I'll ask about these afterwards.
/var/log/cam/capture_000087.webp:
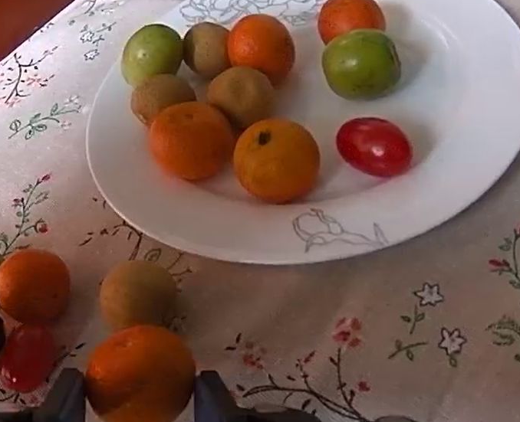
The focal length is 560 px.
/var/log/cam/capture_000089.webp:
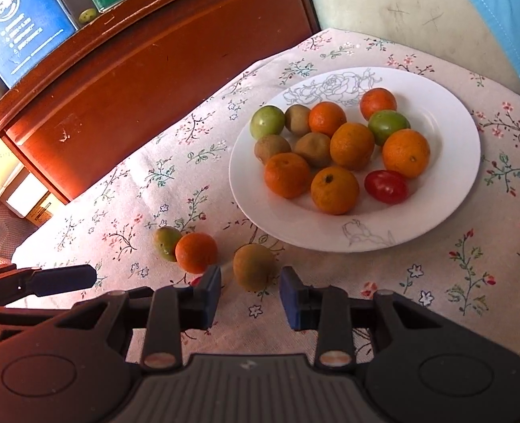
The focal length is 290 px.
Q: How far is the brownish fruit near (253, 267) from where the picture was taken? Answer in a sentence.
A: The distance from the camera to the brownish fruit near (253, 267) is 174 mm.
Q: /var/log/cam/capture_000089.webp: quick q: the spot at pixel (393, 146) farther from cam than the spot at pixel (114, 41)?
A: no
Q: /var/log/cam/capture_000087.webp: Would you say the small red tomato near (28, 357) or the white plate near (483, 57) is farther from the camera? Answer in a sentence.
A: Of the small red tomato near (28, 357) and the white plate near (483, 57), the more remote from the camera is the white plate.
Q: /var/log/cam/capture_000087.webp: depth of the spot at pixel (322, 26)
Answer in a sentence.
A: The estimated depth of the spot at pixel (322, 26) from the camera is 252 mm.
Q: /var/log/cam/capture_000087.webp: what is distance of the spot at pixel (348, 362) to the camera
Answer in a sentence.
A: The scene depth at the spot at pixel (348, 362) is 175 mm.
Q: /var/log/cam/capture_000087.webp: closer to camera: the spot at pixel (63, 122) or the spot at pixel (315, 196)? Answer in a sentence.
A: The nearer to the camera, of the spot at pixel (63, 122) and the spot at pixel (315, 196), is the spot at pixel (315, 196).
